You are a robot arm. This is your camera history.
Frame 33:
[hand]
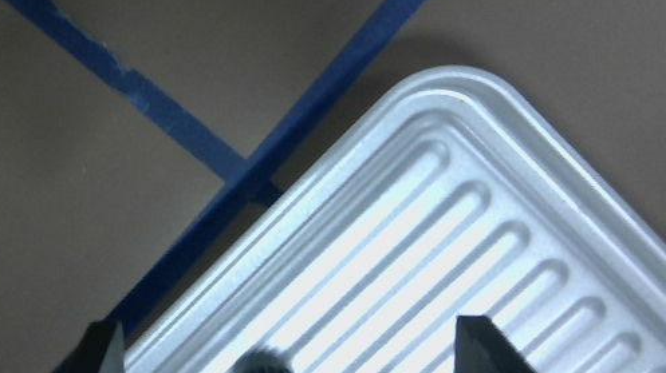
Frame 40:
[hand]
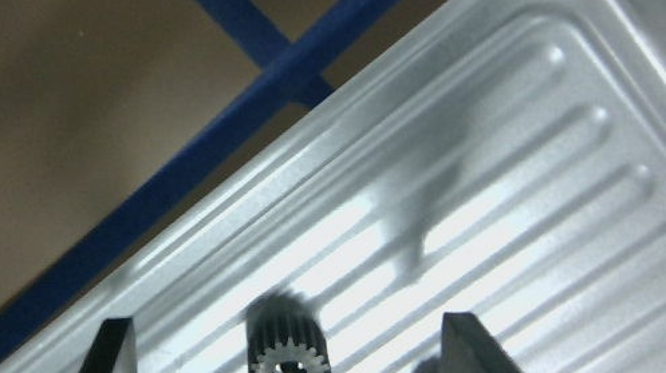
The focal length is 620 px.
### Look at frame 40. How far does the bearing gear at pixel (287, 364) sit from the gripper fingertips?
7 mm

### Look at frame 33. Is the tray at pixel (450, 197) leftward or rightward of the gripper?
Right

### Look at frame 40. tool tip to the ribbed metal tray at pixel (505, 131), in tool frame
54 mm to the right, 55 mm up and 2 mm back

